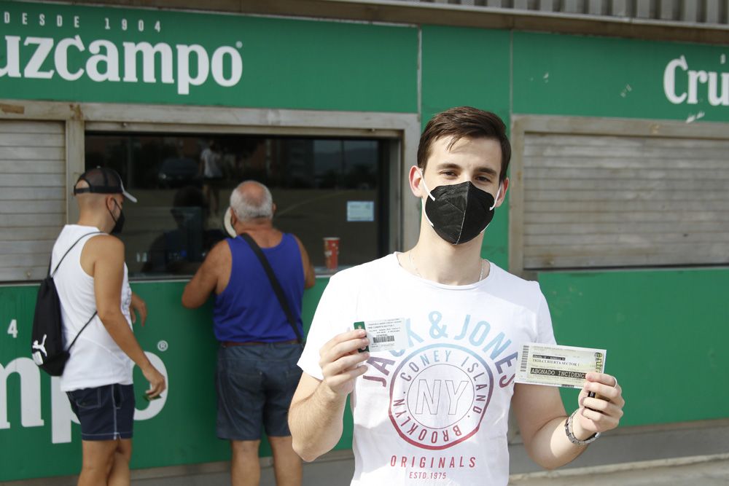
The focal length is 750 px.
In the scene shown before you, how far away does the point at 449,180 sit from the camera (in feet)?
6.93

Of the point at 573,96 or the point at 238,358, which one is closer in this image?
the point at 238,358

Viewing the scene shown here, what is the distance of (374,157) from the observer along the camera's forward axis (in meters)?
5.05

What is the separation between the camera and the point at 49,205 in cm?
426

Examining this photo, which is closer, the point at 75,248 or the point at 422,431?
the point at 422,431

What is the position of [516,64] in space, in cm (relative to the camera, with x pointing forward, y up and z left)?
(502, 120, -102)

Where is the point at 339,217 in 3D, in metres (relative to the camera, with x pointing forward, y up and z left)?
(5.01, 0.17, 0.17)

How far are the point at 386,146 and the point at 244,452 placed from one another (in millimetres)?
2171

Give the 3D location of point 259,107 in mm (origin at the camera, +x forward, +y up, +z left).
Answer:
(4531, 823, 640)

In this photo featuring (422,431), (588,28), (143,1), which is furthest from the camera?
(588,28)

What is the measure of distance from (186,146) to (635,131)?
309cm

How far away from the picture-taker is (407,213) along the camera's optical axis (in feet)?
16.0

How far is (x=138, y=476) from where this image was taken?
445cm

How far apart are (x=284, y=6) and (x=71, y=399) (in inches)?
100

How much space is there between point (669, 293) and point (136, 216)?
3679mm

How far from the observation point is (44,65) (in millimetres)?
4172

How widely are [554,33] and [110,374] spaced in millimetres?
3577

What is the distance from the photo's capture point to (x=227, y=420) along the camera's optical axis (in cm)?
423

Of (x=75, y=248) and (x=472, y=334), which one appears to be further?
(x=75, y=248)

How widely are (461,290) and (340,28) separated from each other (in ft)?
9.96

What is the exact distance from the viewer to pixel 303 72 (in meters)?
4.61

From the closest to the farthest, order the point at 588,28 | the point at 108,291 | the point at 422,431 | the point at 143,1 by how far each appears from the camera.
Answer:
the point at 422,431, the point at 108,291, the point at 143,1, the point at 588,28

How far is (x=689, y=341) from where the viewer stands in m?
5.36
